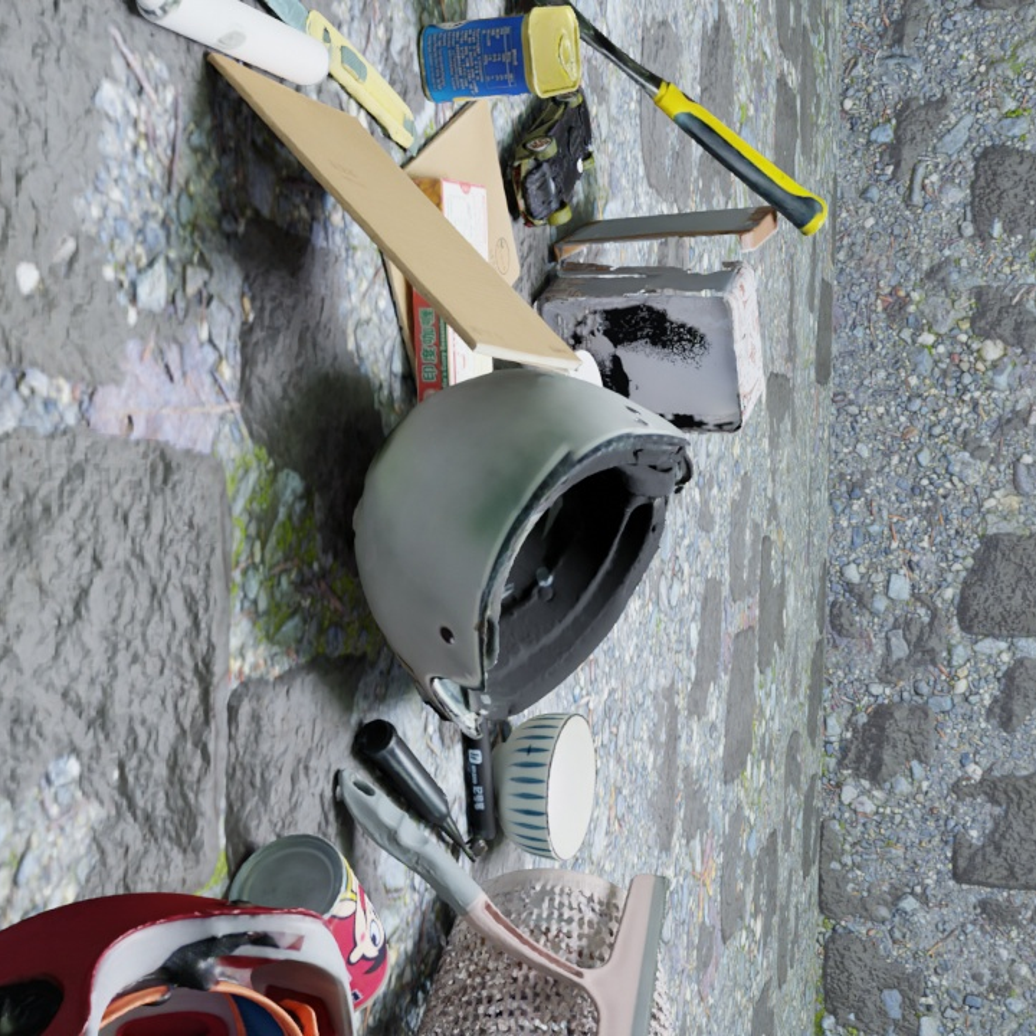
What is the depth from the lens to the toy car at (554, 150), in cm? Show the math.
Edges: (565, 94), (535, 226)
Physical size across the view ≈ 11.0 cm
Size in the image = √((565 − 535)² + (226 − 94)²) = 135 px
Focal length ≈ 1320 px
Distance from the camera = focal length × physical size / size in the image = 1320 × 11.0 / 135 = 107.6 cm
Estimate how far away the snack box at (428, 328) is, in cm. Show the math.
Edges: (440, 178), (445, 388)
Physical size across the view ≈ 14.4 cm
Size in the image = √((445 − 440)² + (388 − 178)²) = 210 px
Distance from the camera = focal length × physical size / size in the image = 1320 × 14.4 / 210 = 90.5 cm
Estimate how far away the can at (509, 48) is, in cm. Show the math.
Edges: (419, 62), (579, 49)
Physical size across the view ≈ 11.1 cm
Size in the image = √((579 − 419)² + (62 − 49)²) = 161 px
Distance from the camera = focal length × physical size / size in the image = 1320 × 11.1 / 161 = 91.0 cm
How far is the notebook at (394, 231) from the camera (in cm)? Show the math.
Edges: (208, 57), (578, 365)
Physical size across the view ≈ 25.8 cm
Size in the image = √((578 − 208)² + (365 − 57)²) = 481 px
Distance from the camera = focal length × physical size / size in the image = 1320 × 25.8 / 481 = 70.8 cm
